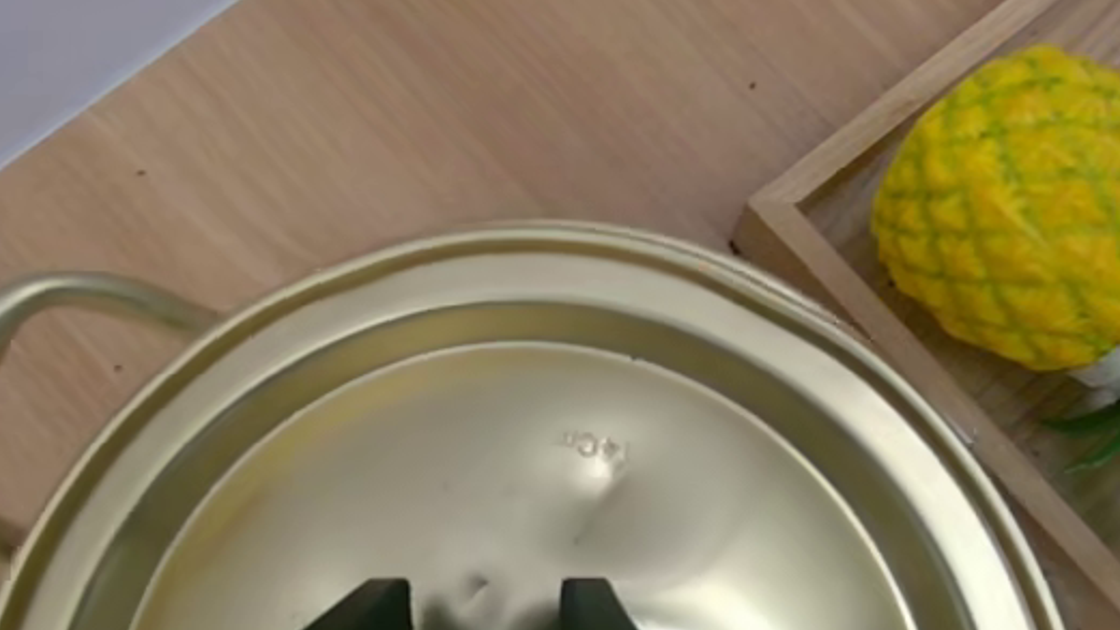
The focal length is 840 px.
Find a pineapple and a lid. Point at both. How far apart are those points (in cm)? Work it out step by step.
Pineapple: pixel (1045, 216), depth ≈ 15.7 cm
Lid: pixel (501, 413), depth ≈ 14.4 cm
Offset across the image ≈ 10.8 cm
Depth offset = 15.7 - 14.4 = 1.3 cm
Straight-line distance = √(offset across the image² + depth offset²) = √(10.8² + 1.3²) = 10.9 cm
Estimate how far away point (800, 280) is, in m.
0.203
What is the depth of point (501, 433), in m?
0.144
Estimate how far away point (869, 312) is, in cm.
19.6
